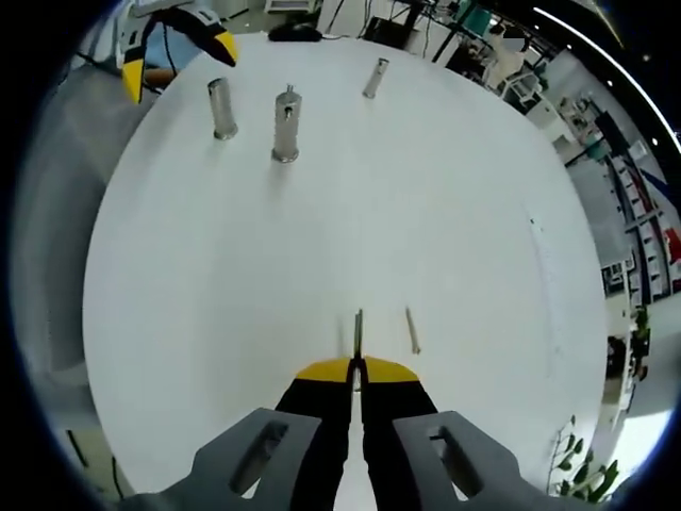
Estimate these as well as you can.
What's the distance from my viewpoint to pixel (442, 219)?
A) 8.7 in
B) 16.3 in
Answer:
A)
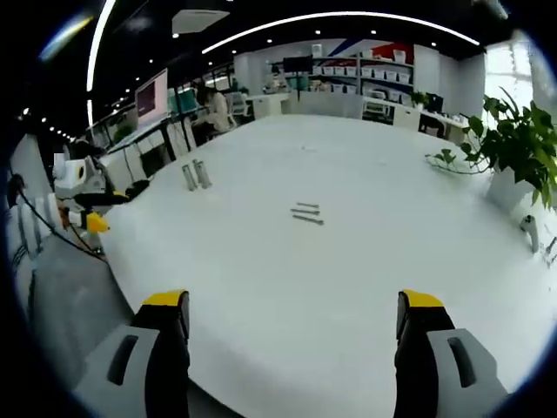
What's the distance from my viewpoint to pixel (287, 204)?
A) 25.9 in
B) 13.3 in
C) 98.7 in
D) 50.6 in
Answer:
B)
